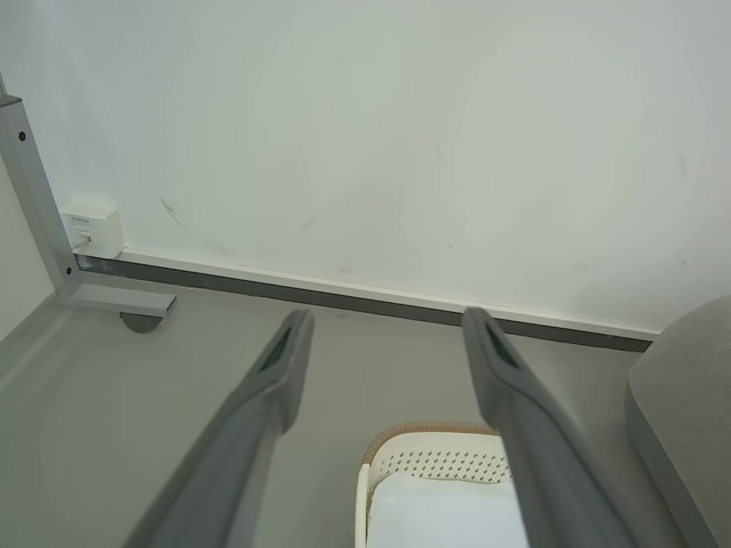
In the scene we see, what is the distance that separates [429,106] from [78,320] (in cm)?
73.0

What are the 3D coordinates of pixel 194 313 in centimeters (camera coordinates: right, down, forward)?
(-34.1, 8.0, 75.2)

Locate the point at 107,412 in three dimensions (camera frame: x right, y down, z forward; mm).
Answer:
(-391, 210, 559)

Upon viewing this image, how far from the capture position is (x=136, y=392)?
59.2cm

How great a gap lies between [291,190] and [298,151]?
0.073 meters

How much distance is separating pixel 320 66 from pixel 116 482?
2.141ft

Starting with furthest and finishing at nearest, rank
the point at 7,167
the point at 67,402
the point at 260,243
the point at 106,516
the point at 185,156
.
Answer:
1. the point at 260,243
2. the point at 185,156
3. the point at 67,402
4. the point at 7,167
5. the point at 106,516

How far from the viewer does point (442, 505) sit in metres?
0.465

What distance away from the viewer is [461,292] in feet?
2.607

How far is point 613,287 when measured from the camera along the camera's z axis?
764mm

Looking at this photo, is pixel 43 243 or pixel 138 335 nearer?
pixel 43 243

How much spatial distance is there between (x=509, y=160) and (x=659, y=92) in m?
0.241

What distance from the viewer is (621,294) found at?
2.540 feet

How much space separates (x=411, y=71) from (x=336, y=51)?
11.5 cm

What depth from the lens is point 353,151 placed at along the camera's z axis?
2.104ft

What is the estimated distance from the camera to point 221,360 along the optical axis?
0.669 m

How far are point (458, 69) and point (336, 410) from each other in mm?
573

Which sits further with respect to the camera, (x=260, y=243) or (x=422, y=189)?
(x=260, y=243)

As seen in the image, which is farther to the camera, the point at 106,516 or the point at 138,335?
the point at 138,335

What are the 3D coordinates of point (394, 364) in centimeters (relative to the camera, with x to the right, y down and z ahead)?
(5.9, 17.8, 72.3)

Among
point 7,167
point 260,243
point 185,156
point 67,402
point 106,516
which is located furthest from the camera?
point 260,243

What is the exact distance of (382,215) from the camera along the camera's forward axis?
27.73 inches

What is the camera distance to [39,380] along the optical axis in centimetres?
58.2
